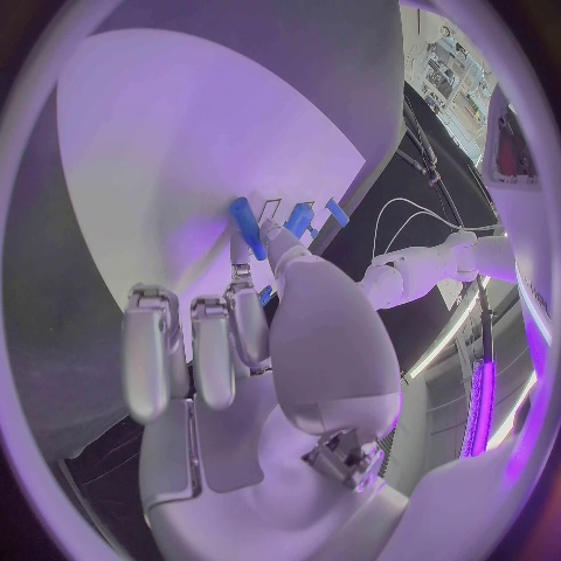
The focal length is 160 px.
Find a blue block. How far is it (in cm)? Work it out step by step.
Location: (300, 219)
Edges: (291, 214), (309, 225)
Apparent span = √((309 − 291)² + (225 − 214)²) = 21 px
True span ≈ 2.0 cm
Depth = focal length × true span / apparent span = 160 × 2.0 / 21 = 15.2 cm
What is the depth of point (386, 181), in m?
0.548
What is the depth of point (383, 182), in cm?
55.5
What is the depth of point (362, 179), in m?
0.356
